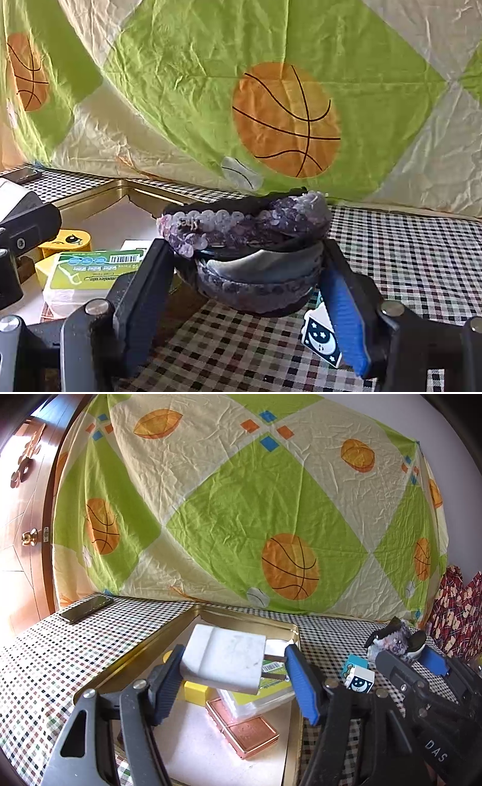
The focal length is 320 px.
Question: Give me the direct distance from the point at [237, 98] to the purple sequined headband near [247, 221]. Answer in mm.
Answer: 341mm.

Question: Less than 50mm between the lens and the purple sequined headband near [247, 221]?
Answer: Nope.

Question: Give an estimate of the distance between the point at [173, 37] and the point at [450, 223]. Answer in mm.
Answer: 502mm.

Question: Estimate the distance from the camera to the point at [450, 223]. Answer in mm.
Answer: 403mm.

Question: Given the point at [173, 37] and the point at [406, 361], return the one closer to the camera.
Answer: The point at [406, 361].

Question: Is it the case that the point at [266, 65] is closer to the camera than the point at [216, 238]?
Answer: Nope.

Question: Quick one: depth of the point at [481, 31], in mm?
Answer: 309mm.

